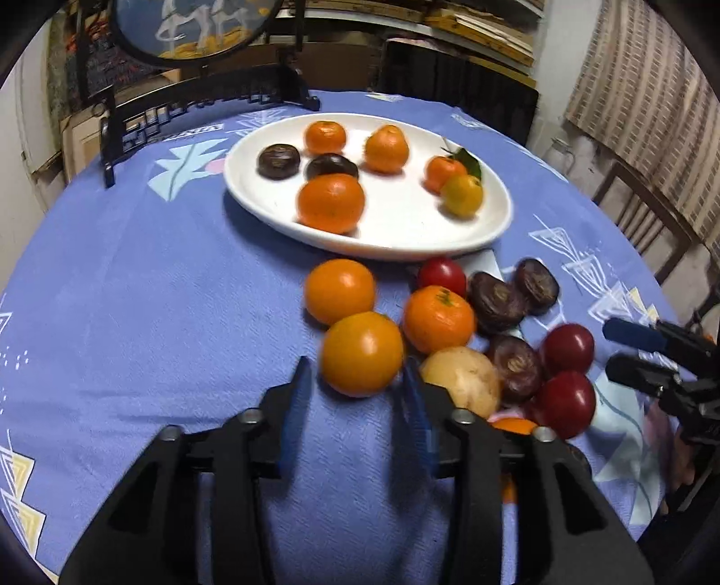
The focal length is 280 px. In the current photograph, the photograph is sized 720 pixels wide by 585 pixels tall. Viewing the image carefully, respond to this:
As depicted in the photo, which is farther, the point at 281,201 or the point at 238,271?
the point at 281,201

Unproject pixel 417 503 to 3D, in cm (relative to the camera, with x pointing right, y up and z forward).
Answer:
(2.7, -9.1, 9.5)

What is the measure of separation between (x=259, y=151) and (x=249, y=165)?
0.094ft

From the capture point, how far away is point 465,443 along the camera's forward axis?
6.6 cm

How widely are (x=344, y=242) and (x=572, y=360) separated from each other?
0.15 m

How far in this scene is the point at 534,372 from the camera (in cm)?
12.2

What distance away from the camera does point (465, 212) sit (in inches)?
8.26

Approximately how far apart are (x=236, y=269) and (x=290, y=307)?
47 millimetres

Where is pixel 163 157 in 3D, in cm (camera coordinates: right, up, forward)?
(-25.7, 18.4, 26.8)

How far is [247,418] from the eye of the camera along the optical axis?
0.08 meters

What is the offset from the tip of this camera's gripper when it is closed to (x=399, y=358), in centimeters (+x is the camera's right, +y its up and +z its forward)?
(1.8, 0.8, -1.6)

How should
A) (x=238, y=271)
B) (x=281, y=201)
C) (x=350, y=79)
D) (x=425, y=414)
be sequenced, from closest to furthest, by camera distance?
(x=425, y=414) → (x=238, y=271) → (x=281, y=201) → (x=350, y=79)

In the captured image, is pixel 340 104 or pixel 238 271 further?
pixel 340 104

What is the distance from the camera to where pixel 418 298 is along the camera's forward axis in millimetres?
135

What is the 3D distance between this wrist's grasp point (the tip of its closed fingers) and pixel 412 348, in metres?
0.03

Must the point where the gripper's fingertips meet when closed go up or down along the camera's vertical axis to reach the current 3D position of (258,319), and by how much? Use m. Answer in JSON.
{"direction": "up", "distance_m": 0.022}

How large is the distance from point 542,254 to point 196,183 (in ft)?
1.16

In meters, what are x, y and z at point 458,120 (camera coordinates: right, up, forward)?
(0.223, 0.381, 0.484)

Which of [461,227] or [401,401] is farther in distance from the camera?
[461,227]

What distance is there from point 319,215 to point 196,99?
1.289 feet

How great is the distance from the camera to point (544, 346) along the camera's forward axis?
0.14 m

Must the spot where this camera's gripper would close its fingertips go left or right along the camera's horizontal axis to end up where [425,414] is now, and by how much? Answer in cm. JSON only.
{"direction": "right", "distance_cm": 2.2}

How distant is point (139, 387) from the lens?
0.350 feet

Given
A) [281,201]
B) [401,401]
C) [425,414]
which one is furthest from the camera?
[281,201]

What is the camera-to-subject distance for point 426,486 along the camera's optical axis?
0.10 metres

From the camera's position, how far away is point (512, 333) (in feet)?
0.53

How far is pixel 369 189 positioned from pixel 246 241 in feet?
0.39
